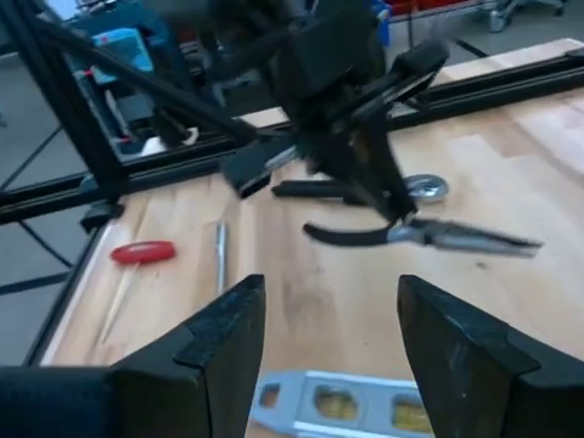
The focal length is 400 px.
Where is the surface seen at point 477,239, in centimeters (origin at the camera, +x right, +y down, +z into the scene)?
(10.9, 1.2, 22.9)

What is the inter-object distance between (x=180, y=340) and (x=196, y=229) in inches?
16.21

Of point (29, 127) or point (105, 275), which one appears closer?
point (105, 275)

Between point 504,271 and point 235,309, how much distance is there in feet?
0.998

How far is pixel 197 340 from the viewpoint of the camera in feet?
0.218

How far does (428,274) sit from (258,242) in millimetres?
177

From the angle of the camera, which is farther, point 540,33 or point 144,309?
point 540,33

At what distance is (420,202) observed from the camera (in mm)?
413

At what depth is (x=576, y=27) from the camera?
2.765 metres

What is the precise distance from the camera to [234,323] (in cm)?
7.3

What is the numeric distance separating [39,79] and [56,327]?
11.49 inches

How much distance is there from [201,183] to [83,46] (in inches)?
8.35

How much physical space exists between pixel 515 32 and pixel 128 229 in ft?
11.262

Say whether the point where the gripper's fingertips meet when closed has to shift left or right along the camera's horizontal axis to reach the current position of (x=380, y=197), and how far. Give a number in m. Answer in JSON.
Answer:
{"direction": "right", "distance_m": 0.050}

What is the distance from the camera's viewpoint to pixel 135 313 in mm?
380

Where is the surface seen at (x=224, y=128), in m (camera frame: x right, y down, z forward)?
(-0.091, -0.122, 0.531)

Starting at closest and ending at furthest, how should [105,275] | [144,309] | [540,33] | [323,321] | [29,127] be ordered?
[323,321] → [144,309] → [105,275] → [540,33] → [29,127]

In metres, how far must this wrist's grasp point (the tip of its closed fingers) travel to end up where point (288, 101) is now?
0.174

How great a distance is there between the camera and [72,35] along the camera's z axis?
0.447 meters

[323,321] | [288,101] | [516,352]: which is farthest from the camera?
[323,321]

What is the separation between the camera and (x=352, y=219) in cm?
41.6

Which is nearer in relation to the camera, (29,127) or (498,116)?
(498,116)

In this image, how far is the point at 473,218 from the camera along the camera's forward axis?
0.376m

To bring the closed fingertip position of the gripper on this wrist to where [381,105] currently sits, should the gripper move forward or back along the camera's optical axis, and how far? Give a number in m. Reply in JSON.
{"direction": "forward", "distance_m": 0.150}

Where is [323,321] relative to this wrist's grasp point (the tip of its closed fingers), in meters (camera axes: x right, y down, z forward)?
(0.014, 0.066, 0.214)

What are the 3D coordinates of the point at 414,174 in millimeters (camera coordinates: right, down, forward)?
(142, -51, 453)

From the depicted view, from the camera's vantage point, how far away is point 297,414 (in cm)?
25.3
